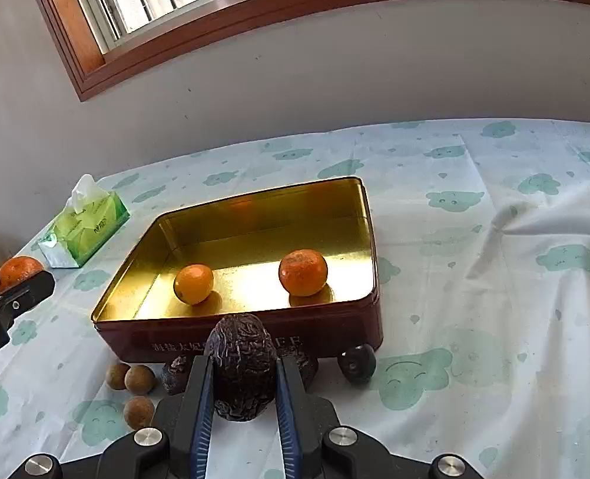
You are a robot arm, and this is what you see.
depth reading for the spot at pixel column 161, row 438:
0.071 meters
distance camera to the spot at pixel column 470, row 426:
0.176 meters
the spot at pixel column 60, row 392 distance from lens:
0.269 meters
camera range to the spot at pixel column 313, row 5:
0.599 meters
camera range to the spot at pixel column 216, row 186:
0.565 meters
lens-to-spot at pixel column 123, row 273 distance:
0.331 meters
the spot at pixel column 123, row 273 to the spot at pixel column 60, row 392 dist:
0.137 meters
